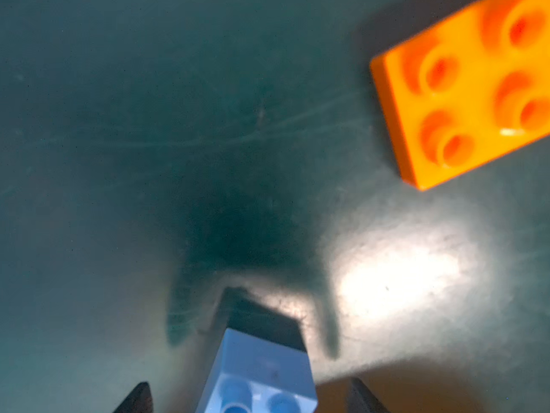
**Need depth of the light-blue brick at [256, 389] from the camera.**
84 millimetres

**the camera and point [52, 106] less than 40 millimetres apart?**
no

**Find the depth of point [174, 82].**
74 millimetres

**does point [473, 69] exceed 30 millimetres in distance from the camera**
yes

**Distance of point [459, 324] from the lens?**
101 millimetres

**Let me know the depth of point [71, 302].**
92 millimetres

